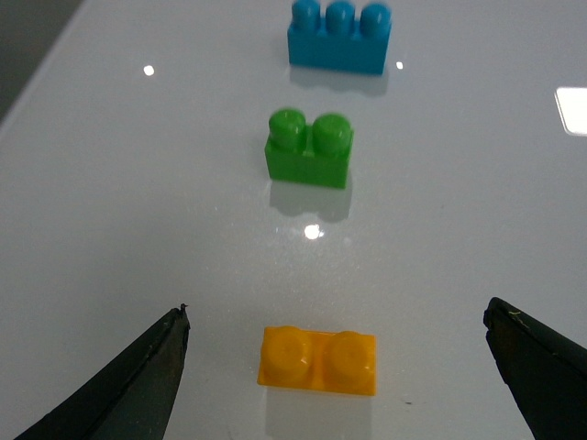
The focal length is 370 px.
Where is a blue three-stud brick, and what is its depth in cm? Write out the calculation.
Pixel: (339, 38)
Opposite edges: (288, 28), (388, 41)
Size in pixels = √((388 − 288)² + (41 − 28)²) = 101 px
Real size ≈ 9.5 cm
Distance from the camera = focal length × real size ÷ size in pixels = 370 × 9.5 ÷ 101 = 34.8 cm
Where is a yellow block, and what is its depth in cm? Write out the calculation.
Pixel: (318, 362)
Opposite edges: (260, 356), (375, 365)
Size in pixels = √((375 − 260)² + (365 − 356)²) = 115 px
Real size ≈ 5.9 cm
Distance from the camera = focal length × real size ÷ size in pixels = 370 × 5.9 ÷ 115 = 19.0 cm
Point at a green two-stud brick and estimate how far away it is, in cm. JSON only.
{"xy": [309, 149], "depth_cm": 27.1}
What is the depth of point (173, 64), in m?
0.39
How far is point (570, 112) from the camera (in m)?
0.33
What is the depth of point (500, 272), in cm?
26.2
